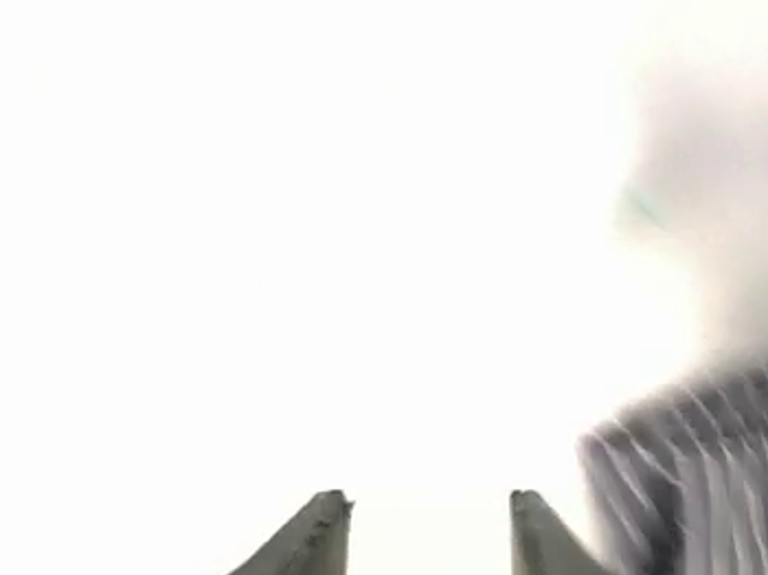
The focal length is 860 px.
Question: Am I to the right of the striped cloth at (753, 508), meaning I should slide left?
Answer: nope

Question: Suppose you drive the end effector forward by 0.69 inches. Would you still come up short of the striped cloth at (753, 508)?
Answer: yep

